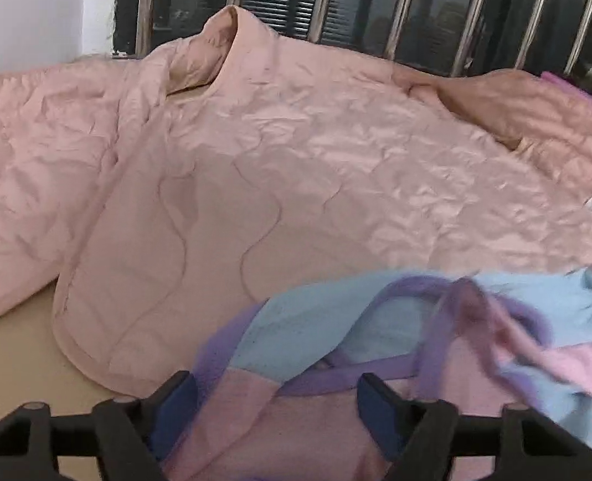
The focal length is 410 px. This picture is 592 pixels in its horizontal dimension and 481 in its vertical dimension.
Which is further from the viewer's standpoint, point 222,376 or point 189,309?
point 189,309

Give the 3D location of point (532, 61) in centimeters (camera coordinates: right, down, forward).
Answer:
(47.3, -37.0, 68.0)

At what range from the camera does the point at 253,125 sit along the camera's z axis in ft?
1.28

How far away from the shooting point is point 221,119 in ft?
1.27

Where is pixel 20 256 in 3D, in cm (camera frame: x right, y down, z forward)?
(-15.2, 0.5, 19.3)

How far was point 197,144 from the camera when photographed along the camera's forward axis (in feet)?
1.09

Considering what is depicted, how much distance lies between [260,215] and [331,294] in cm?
9.2

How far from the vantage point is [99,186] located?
24.7 cm

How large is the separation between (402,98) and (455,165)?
8.61 inches

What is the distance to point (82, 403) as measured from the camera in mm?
146

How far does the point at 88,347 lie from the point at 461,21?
74.0 centimetres

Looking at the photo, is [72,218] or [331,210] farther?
[331,210]

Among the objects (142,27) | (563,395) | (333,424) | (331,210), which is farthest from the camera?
(142,27)

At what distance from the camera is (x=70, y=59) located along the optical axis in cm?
57.6

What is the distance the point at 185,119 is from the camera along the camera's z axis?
1.228 ft

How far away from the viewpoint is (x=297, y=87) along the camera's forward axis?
522 millimetres

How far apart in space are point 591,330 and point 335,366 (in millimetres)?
192
